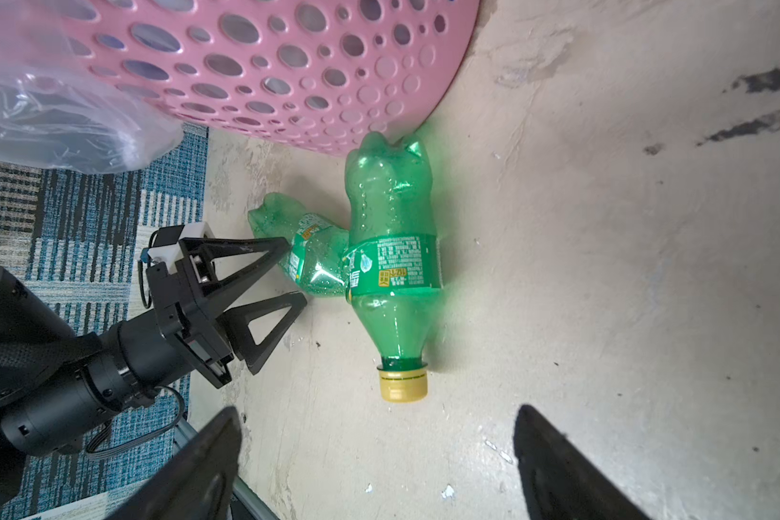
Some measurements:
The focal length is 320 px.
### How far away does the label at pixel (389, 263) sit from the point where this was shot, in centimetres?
19.1cm

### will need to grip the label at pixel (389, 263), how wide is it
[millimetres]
30mm

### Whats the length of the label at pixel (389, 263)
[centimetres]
5.7cm

